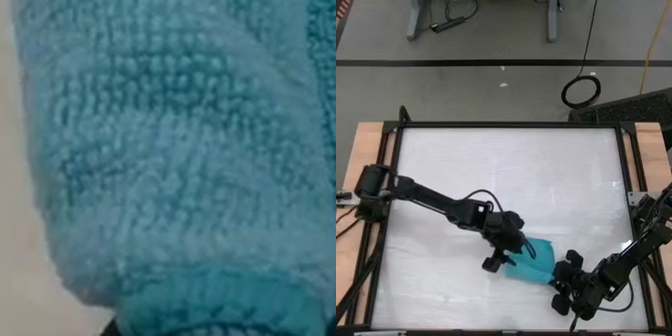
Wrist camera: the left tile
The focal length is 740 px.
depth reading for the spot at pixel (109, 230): 8.2 cm
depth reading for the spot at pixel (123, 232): 8.1 cm
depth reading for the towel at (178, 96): 9.0 cm
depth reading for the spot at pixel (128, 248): 8.0 cm
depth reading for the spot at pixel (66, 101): 9.0 cm
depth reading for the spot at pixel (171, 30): 9.3 cm
